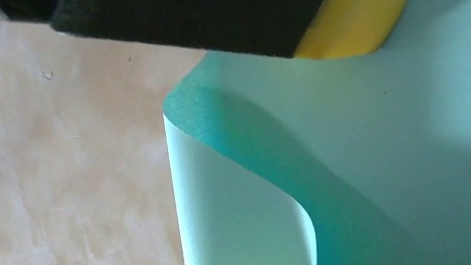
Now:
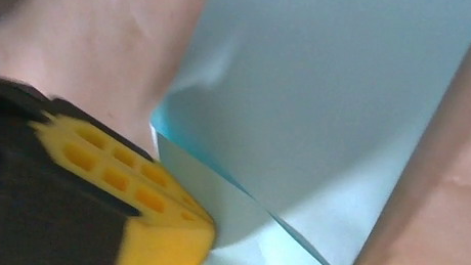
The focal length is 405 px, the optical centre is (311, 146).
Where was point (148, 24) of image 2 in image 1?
out of view
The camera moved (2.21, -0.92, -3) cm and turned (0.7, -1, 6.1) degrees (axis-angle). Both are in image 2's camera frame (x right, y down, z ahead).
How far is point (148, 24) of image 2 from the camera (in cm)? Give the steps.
Match in image 1: out of view, so can't triangulate
Depth by eye ≈ 16.5 cm
